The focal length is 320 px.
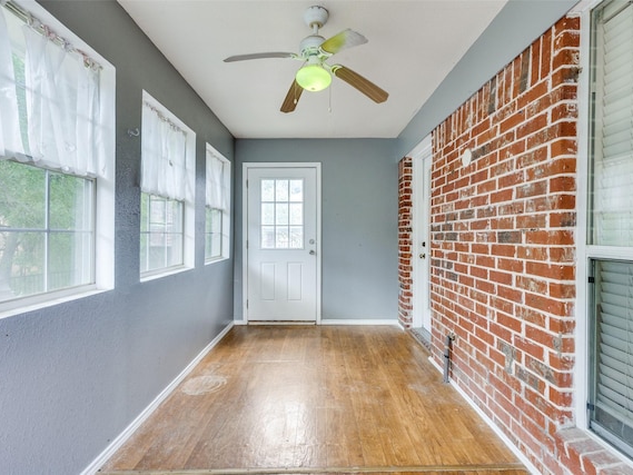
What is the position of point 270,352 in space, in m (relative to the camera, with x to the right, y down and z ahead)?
(-0.44, 1.09, 3.06)

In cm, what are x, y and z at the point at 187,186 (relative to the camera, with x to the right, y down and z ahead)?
(-107, -42, 264)

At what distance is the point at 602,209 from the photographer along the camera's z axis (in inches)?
51.6

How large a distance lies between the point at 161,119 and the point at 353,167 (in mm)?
2356

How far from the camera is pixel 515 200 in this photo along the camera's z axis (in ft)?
5.44

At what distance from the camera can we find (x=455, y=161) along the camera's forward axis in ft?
7.77

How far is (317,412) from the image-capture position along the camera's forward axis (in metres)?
2.03

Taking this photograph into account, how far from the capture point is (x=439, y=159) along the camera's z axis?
2665mm

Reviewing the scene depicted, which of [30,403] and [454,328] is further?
[454,328]

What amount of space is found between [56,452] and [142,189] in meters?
1.39

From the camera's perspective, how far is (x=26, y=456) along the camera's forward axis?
1171 mm

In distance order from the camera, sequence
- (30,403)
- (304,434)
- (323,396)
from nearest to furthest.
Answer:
1. (30,403)
2. (304,434)
3. (323,396)

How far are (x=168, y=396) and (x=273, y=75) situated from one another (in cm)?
241

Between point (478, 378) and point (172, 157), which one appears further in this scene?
point (172, 157)

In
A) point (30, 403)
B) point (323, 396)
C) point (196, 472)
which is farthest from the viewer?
point (323, 396)

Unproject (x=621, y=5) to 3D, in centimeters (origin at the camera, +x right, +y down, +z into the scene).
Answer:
(114, -87, 124)

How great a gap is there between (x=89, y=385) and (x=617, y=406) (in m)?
2.22

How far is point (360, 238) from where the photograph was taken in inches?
159

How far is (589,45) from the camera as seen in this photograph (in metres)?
1.34

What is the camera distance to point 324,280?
404 centimetres

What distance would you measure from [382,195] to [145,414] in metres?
3.23

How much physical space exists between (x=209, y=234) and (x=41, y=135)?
2149 millimetres

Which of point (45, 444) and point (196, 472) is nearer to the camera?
point (45, 444)
